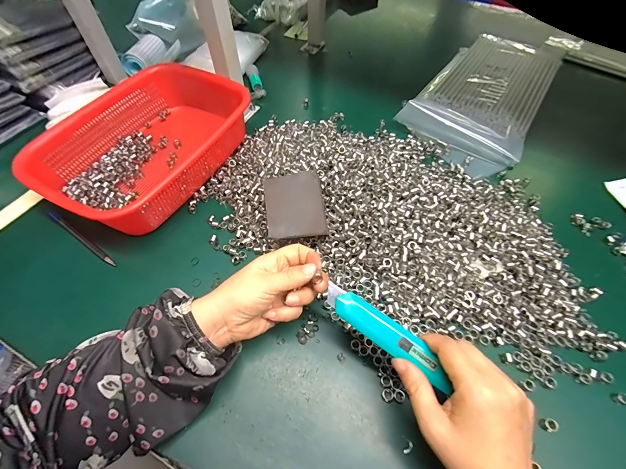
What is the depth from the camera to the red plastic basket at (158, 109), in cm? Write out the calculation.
Edge pixels: (58, 206), (242, 85)
Actual span parallel to the image plane ≈ 32.2 cm
Apparent span = √((242 − 58)² + (206 − 85)²) = 220 px
Focal length ≈ 300 px
Distance from the camera = focal length × actual span / apparent span = 300 × 32.2 / 220 = 43.9 cm
